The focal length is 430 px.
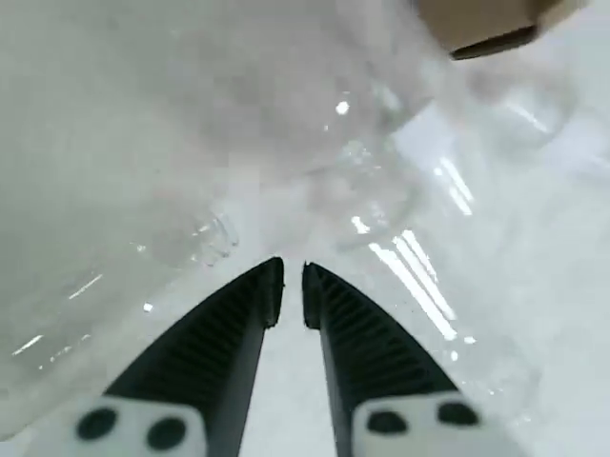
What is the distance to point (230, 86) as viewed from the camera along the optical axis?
15.4cm

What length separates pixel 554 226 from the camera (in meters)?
0.18

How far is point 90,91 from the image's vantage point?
0.497ft

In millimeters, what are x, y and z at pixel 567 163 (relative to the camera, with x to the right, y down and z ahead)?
(101, -26, 171)

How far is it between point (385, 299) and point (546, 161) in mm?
84

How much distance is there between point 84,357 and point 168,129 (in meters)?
0.10

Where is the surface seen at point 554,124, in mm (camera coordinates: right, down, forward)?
(93, -40, 166)

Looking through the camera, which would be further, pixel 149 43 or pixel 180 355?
pixel 149 43

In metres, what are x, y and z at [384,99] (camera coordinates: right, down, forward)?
(0.026, -0.048, 0.159)

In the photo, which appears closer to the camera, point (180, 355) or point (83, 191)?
point (180, 355)

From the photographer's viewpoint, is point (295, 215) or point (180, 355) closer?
point (180, 355)

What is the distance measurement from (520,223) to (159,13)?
15.7 centimetres

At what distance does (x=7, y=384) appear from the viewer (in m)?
0.18

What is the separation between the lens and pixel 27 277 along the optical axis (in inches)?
6.51

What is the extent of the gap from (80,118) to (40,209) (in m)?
0.04

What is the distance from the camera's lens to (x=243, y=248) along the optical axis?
0.17 m

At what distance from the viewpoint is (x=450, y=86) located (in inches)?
6.29

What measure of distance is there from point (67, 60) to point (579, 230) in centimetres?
20.6

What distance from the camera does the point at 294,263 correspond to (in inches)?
6.75

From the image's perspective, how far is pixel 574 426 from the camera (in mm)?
204

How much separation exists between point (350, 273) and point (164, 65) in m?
0.10
